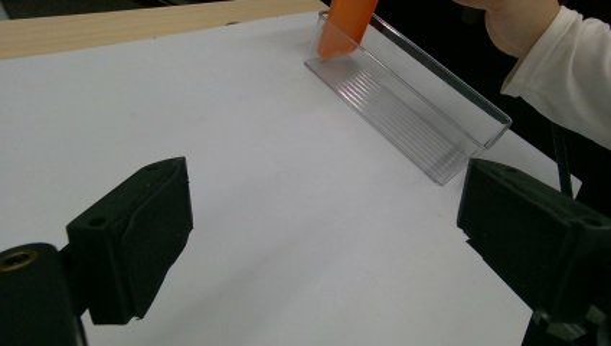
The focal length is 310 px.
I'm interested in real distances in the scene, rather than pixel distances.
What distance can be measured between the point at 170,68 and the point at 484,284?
0.41m

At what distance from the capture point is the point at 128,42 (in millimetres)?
361

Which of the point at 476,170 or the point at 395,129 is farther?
the point at 395,129

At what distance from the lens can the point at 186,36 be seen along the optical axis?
40.1cm

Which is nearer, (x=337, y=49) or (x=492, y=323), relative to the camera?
(x=492, y=323)

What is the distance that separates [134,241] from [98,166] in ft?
0.77

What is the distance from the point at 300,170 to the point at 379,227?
9.7 centimetres

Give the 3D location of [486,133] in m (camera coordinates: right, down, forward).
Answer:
(0.235, -0.052, 0.404)

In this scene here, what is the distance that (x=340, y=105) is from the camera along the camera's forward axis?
41.2cm

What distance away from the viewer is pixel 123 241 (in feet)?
0.20

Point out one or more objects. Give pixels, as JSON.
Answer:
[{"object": "tray", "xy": [409, 108]}]

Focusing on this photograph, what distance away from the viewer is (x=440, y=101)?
439 mm

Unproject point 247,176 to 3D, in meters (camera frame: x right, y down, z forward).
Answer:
(-0.056, 0.003, 0.298)

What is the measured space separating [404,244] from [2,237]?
31.5 centimetres

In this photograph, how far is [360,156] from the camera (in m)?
0.36

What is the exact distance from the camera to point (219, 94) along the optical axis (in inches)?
13.98

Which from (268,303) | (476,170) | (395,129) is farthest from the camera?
(395,129)

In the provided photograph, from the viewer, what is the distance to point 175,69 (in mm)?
356
